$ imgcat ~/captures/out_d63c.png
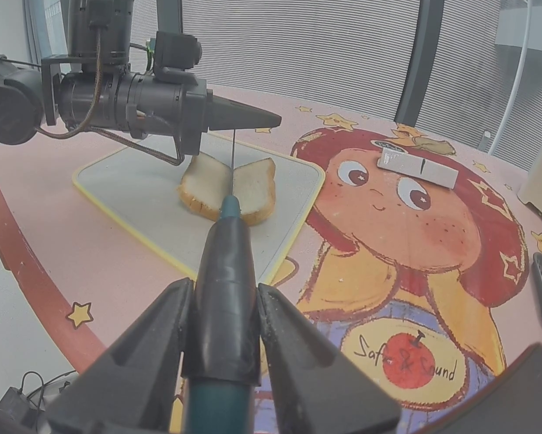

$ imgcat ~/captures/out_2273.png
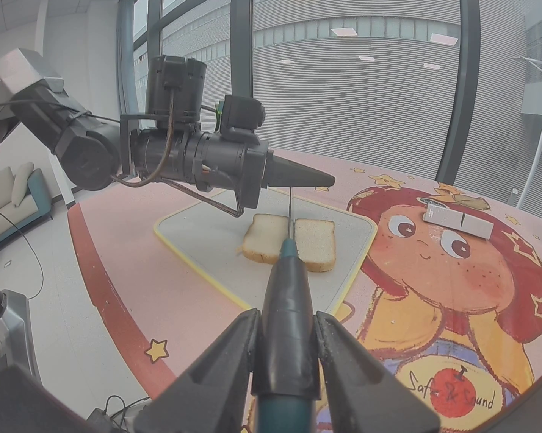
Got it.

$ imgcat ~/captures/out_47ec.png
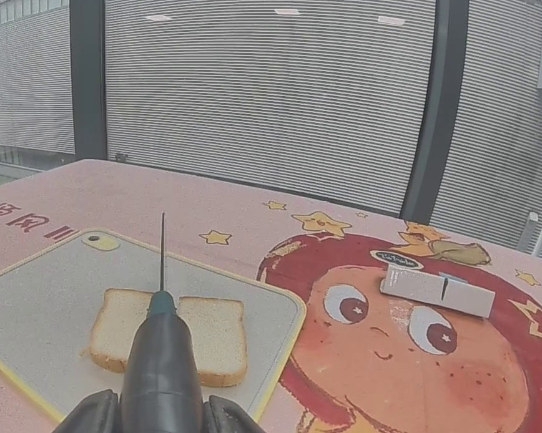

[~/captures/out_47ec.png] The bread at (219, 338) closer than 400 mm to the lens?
yep
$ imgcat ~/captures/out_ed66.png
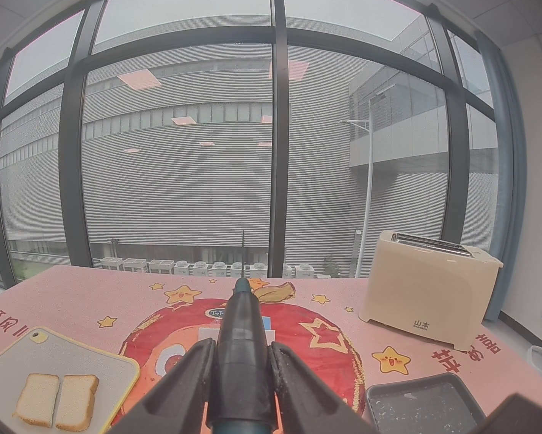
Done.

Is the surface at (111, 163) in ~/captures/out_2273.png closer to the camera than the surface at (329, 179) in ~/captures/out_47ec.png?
yep
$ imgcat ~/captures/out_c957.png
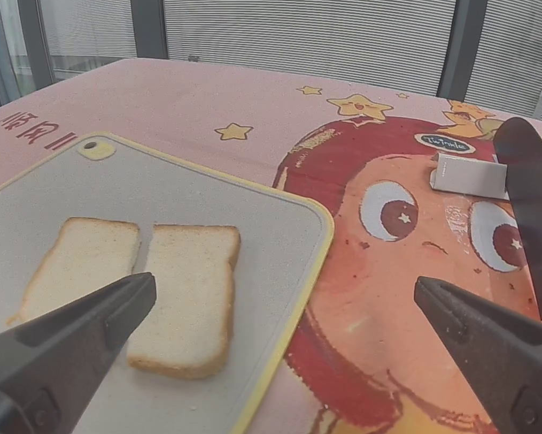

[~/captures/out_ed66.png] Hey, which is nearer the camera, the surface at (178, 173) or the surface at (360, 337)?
the surface at (360, 337)
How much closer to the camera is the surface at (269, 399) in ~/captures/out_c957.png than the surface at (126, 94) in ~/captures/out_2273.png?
2038 mm
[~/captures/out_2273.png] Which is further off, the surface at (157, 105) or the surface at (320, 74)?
the surface at (320, 74)
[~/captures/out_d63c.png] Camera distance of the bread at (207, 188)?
204 mm
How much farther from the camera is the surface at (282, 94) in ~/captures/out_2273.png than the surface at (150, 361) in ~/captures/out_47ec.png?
1230 mm
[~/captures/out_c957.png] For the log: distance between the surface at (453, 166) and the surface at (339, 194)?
93 mm
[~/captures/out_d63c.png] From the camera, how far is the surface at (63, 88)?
126 mm
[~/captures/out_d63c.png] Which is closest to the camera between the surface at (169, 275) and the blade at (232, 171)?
the surface at (169, 275)
